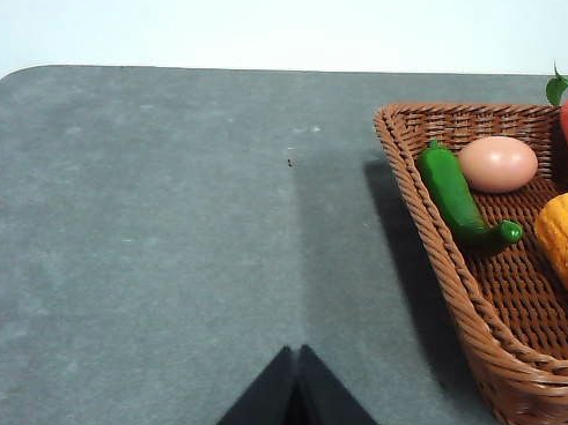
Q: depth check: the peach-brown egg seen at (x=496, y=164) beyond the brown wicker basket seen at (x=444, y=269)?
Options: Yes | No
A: Yes
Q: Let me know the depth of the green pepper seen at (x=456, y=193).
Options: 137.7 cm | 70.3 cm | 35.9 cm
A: 35.9 cm
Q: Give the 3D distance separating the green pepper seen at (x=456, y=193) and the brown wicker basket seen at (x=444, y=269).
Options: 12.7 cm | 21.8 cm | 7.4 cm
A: 12.7 cm
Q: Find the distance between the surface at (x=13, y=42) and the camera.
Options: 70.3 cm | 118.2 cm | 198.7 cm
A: 70.3 cm
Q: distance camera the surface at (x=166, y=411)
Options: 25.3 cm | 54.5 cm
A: 25.3 cm
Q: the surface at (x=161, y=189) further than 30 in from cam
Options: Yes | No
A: No
